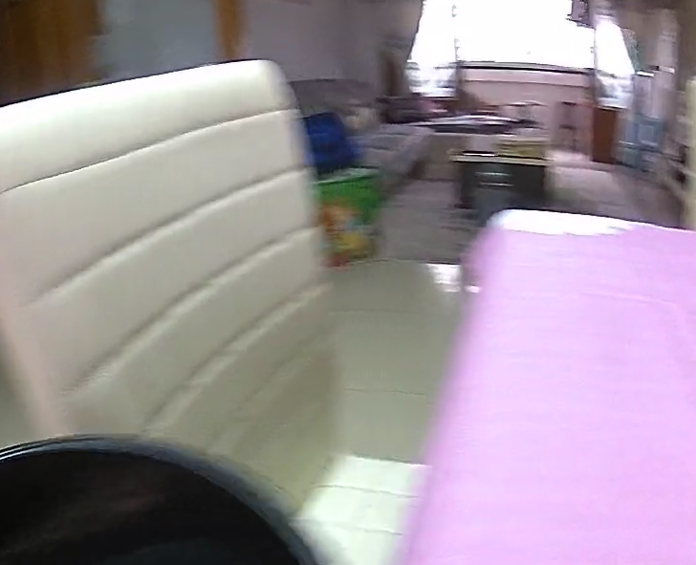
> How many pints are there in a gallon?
Eight pints
> Report the depth value at point (x=365, y=489). Reply in plain English.
The camera sees point (x=365, y=489) at a depth of 69.0 cm.
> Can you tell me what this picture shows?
It is a blurry indoor view of a pale padded chair beside a pink-covered surface, with a curved black object in front and a cluttered living area with a bright window behind.
> Please report the distance between the lens and the point near (x=65, y=510). Reply in plain English.
The point near (x=65, y=510) is at a depth of 23.6 cm.
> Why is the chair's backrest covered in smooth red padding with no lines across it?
The backrest is actually cream-coloured, with lines running across it.
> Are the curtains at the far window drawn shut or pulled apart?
Pulled apart
> what depth is the pink-covered table near (x=574, y=452) at
Reply in plain English.
The z-distance from the camera to the pink-covered table near (x=574, y=452) is 26.0 cm.
